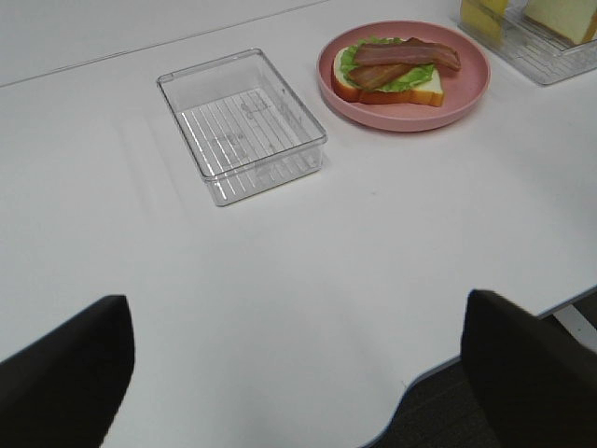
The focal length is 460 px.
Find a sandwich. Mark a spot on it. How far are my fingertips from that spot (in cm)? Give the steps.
Where the fingertips would meet: pixel (296, 324), depth ≈ 12.1 cm
Sandwich: pixel (376, 70), depth ≈ 55.5 cm
Ahead = object depth - fingertip depth = 55.5 - 12.1 = 43.4 cm
Right of the fingertips ≈ 9.5 cm
Down from the fingertips ≈ -19.2 cm
Straight-line distance = √(ahead² + right² + down²) = √(43.4² + 9.5² + (-19.2)²) = 48.4 cm
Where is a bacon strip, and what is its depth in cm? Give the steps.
Position in the image: (415, 51)
Opposite edges: (358, 50), (457, 55)
Apparent size = √((457 - 358)² + (55 - 50)²) = 99 px
Real size ≈ 12.5 cm
Distance = focal length · real size / apparent size = 460 · 12.5 / 99 = 58.1 cm
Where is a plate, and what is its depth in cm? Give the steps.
Position in the image: (465, 86)
Opposite edges: (318, 76), (490, 76)
Apparent size = 490 - 318 = 172 px
Real size ≈ 20.5 cm
Distance = focal length · real size / apparent size = 460 · 20.5 / 172 = 54.8 cm
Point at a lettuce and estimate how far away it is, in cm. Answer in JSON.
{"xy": [420, 75], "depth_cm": 55.5}
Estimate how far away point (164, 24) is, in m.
0.72
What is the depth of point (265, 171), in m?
0.47
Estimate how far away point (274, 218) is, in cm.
46.0
